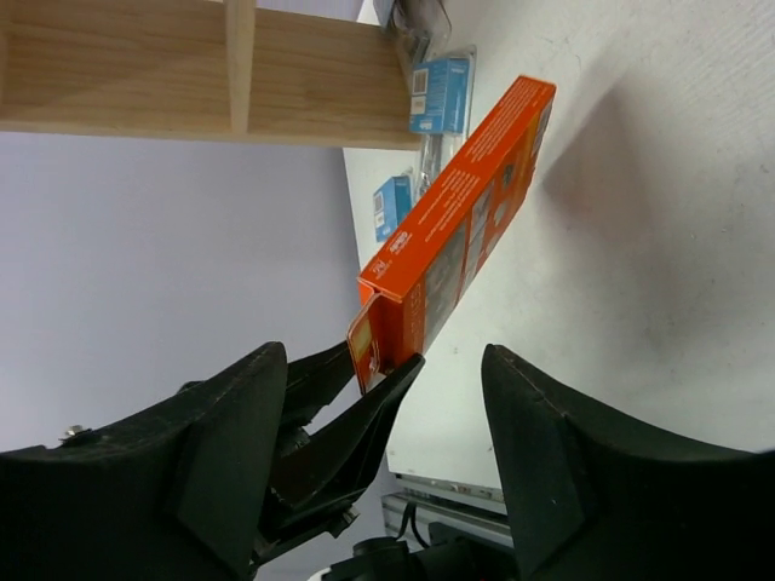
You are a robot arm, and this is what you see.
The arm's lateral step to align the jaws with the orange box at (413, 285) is 0.6in right.
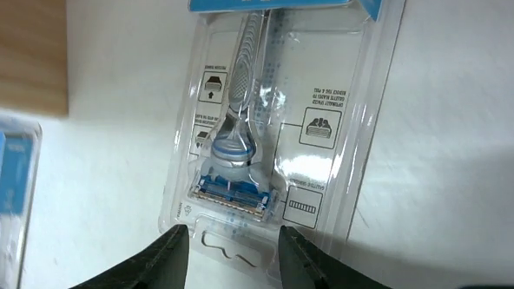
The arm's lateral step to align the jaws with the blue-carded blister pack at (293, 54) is 1.2in right.
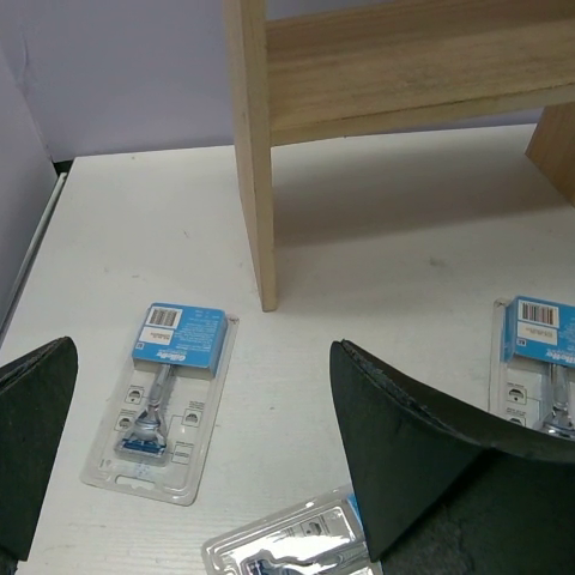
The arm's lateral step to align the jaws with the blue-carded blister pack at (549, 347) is 11.6in right.
